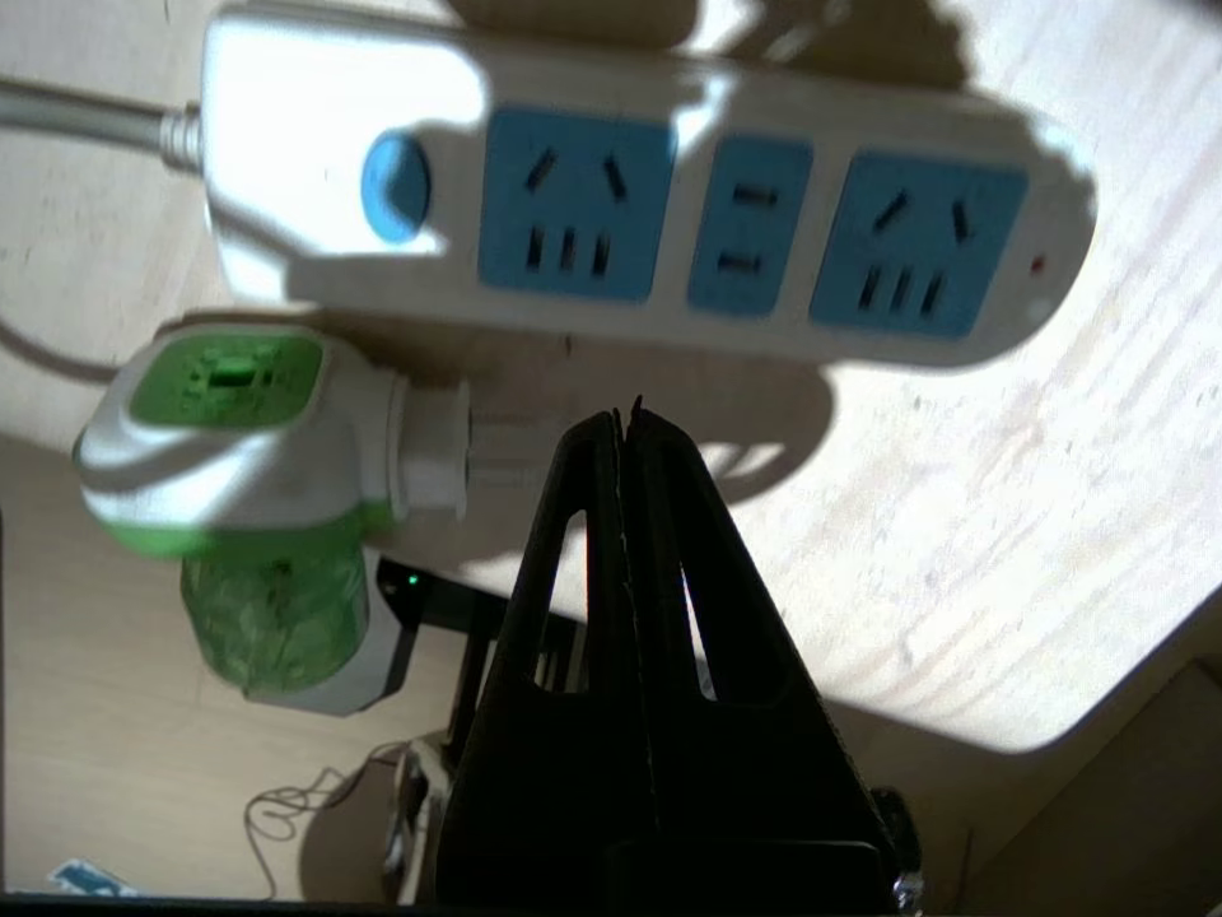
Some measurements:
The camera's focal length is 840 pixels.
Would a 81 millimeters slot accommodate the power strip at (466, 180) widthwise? Yes.
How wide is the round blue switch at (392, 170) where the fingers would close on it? Probably around 13 millimeters.
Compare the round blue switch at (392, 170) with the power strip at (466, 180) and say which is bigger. The power strip is the larger one.
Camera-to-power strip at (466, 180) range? About 158 millimeters.
